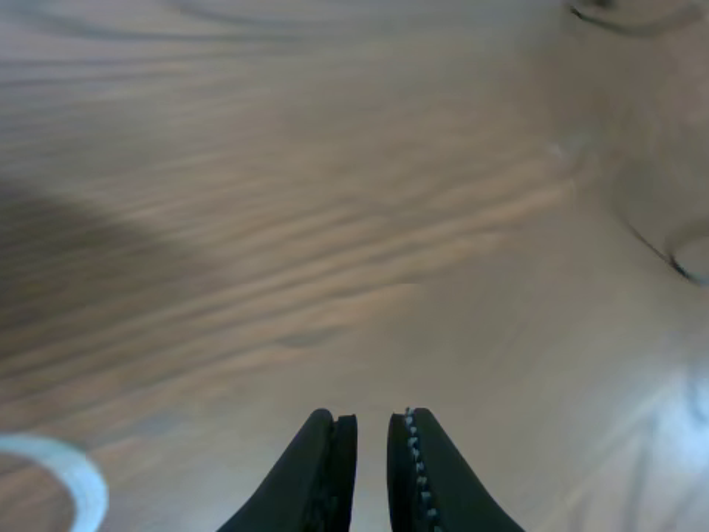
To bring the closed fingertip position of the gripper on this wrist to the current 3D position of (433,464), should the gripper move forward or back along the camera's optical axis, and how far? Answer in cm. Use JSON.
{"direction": "back", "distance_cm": 2.6}

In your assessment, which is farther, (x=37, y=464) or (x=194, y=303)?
(x=194, y=303)

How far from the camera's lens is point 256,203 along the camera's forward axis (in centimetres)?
29.3

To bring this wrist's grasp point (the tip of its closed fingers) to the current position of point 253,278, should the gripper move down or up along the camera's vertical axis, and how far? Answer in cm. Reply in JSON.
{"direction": "up", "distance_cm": 2.7}

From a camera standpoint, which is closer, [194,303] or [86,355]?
[86,355]

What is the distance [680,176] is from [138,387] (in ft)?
1.853

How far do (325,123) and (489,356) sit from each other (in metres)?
0.197

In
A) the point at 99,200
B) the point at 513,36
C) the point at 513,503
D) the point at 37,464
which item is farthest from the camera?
the point at 513,36

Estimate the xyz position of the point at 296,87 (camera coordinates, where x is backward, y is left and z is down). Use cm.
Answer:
(-34.0, 4.1, -12.5)

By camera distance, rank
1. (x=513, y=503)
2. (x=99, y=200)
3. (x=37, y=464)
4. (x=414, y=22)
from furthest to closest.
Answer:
(x=414, y=22), (x=513, y=503), (x=99, y=200), (x=37, y=464)

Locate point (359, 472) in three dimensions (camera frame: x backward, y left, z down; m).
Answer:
(-0.260, -0.003, 0.112)

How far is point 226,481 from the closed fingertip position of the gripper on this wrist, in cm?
16.7

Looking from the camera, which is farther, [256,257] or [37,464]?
[256,257]

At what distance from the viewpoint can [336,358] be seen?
0.911 feet

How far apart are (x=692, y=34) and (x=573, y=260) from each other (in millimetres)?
542

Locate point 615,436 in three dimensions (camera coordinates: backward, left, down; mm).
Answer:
(-341, -191, 125)

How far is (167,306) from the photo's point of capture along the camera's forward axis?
0.251 meters

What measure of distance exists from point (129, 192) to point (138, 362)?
0.305ft

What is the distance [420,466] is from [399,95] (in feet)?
1.147

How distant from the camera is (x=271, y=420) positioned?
0.823ft

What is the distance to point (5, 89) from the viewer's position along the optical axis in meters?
0.259

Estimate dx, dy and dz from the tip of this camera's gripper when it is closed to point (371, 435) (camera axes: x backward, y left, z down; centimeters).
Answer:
(-17.4, -0.7, 6.1)

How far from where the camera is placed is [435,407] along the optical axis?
11.49 inches

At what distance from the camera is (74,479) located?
21.0 cm

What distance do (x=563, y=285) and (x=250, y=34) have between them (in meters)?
0.301

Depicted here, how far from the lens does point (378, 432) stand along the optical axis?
272mm

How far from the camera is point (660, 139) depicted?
0.527m
